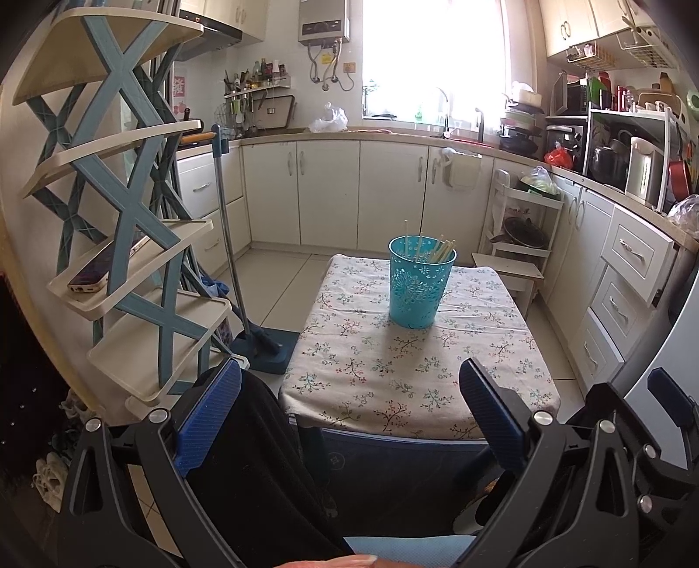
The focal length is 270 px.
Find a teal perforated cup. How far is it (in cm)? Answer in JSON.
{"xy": [418, 285], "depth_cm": 47.4}
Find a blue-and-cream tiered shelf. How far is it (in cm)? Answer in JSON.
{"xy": [130, 244], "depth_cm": 22.6}
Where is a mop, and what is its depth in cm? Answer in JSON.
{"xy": [230, 252], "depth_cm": 68.4}
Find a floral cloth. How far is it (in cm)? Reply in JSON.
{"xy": [393, 375], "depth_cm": 43.1}
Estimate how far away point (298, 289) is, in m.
1.44
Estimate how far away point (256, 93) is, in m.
1.56
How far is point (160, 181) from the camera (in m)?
0.36
